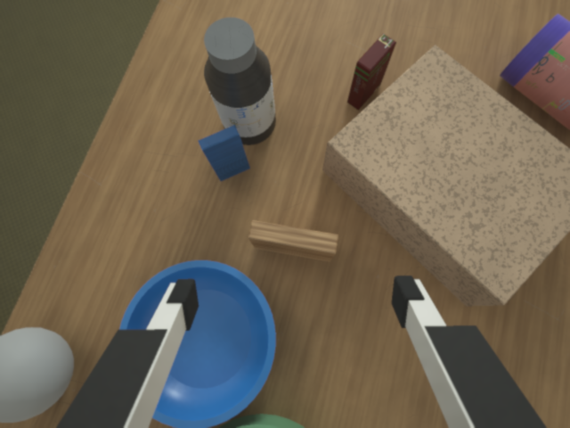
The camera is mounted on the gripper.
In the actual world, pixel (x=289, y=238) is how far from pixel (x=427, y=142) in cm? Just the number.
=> 11.4
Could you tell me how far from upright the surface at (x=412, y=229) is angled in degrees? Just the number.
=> 0
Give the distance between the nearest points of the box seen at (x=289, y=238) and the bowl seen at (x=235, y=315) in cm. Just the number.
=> 2.1
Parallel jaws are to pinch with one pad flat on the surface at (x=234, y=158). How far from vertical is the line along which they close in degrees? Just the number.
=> 90
